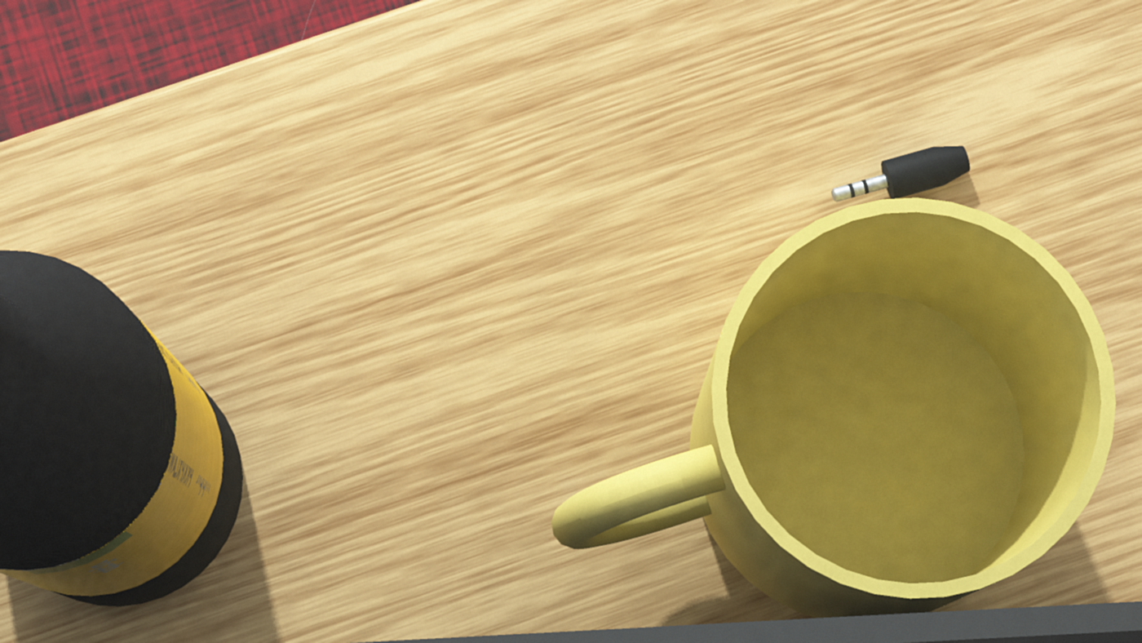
**the spot at x=381, y=4 vs the plug at x=911, y=173, which is further away**
The spot at x=381, y=4

**Is the distance from the camera to the spot at x=258, y=246 greater than the distance to the spot at x=856, y=636? Return a boolean.**
True

**Tell me the distance from the camera to the mug at x=883, y=416. No need to be exact. Say it as you would aloud.**
Sixty-five centimetres

**quick q: the spot at x=691, y=497 under 90 centimetres from the cam? Return a boolean.**
True

